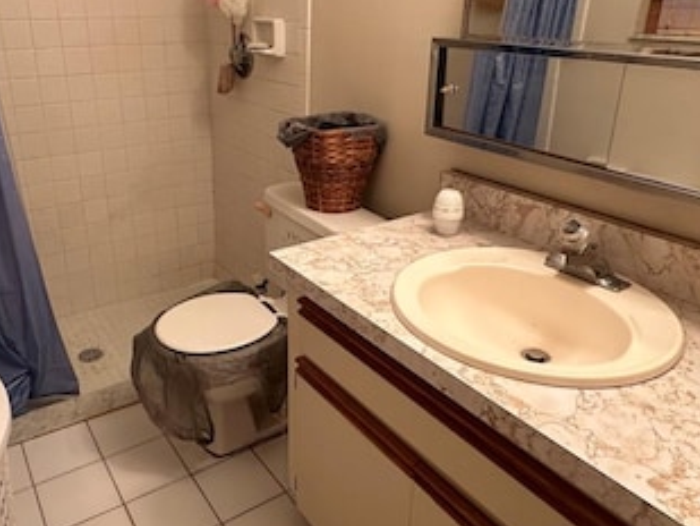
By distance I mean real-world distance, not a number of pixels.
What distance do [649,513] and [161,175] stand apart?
2163 millimetres

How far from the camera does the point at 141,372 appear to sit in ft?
5.41

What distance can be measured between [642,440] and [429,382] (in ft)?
0.90

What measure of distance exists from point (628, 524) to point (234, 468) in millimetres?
1261

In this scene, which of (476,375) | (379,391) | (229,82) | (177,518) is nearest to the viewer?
(476,375)

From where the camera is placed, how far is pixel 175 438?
1.76 metres

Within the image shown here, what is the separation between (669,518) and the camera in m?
0.65

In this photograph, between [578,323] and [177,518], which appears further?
[177,518]

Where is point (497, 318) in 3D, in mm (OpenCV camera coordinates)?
(268, 101, 1153)

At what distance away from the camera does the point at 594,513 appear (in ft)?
2.43

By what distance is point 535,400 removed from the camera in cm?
80

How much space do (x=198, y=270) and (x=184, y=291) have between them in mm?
121

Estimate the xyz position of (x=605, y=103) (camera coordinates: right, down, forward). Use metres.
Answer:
(0.45, -0.30, 1.10)

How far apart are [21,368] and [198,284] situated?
100cm

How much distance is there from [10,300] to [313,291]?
121 cm

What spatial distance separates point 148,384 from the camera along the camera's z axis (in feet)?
5.36

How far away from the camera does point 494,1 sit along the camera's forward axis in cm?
122

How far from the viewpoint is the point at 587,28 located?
1.10m

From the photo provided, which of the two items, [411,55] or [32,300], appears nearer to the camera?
[411,55]

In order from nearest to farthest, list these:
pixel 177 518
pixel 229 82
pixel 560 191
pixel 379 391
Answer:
1. pixel 379 391
2. pixel 560 191
3. pixel 177 518
4. pixel 229 82

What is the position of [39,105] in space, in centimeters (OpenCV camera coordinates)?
(-119, -60, 196)

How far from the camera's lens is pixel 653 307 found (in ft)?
3.38

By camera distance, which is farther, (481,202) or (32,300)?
(32,300)
